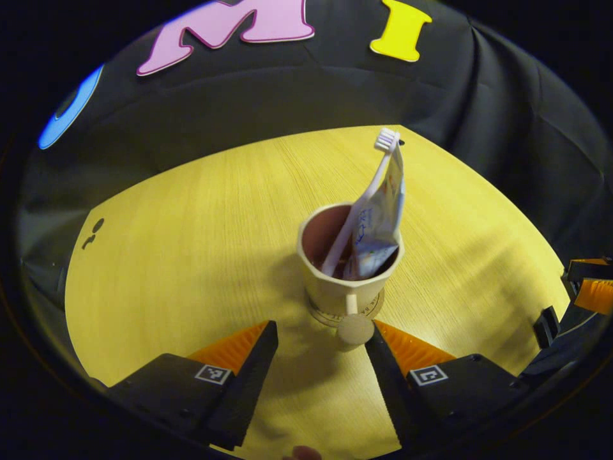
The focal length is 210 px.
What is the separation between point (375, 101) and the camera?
0.422 meters

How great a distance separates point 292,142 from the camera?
0.446 m

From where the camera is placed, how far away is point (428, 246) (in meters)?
0.237

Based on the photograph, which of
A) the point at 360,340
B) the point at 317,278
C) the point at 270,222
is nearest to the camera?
the point at 360,340

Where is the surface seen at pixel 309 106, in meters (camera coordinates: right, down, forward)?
(0.000, -0.333, 0.404)

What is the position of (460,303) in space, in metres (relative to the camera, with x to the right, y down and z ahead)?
(0.180, 0.099, 0.177)

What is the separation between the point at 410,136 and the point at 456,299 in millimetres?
503

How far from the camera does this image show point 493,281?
18.4cm

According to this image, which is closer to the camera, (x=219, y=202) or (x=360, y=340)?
(x=360, y=340)

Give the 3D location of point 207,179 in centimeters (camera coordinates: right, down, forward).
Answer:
(-20.3, -11.6, 37.3)

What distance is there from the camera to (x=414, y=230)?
25.7cm

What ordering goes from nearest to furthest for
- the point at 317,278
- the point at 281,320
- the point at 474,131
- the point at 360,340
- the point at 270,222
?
the point at 360,340
the point at 317,278
the point at 281,320
the point at 270,222
the point at 474,131

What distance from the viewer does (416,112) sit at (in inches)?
18.46

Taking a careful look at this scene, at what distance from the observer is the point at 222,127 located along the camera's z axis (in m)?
0.379

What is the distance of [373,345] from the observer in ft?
0.343

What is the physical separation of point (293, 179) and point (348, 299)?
0.901 ft

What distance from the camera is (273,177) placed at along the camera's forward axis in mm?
357

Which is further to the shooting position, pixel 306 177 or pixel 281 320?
pixel 306 177

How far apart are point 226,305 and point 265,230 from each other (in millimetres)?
123

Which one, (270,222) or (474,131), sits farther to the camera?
(474,131)

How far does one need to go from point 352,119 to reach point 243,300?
21.20 inches

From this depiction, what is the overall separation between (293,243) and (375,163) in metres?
0.257

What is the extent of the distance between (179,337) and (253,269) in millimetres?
140
